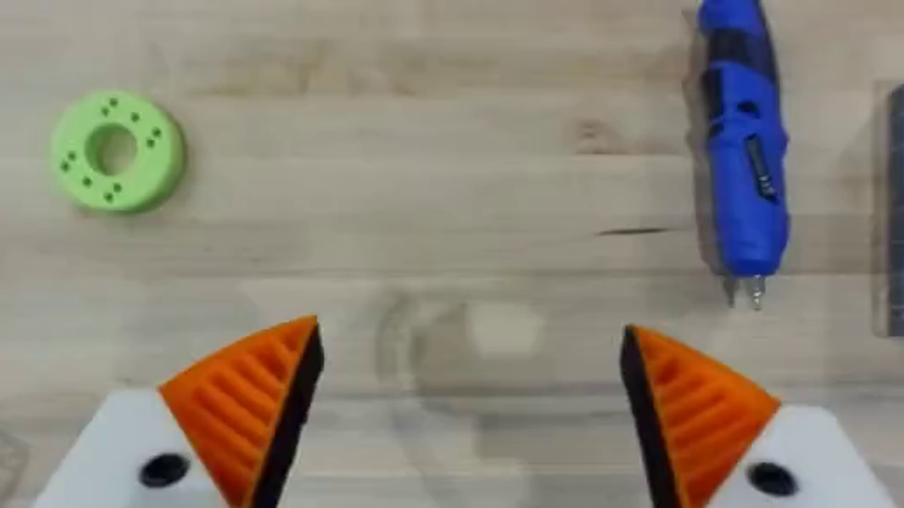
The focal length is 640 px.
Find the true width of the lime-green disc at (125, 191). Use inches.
My estimate is 3.6 in.
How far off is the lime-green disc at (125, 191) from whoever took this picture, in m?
Depth: 0.455 m.
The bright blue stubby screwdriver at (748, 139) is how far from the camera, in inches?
Somewhere near 17.3 in.
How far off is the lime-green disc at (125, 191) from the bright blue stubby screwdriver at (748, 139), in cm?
approx 43.8 cm
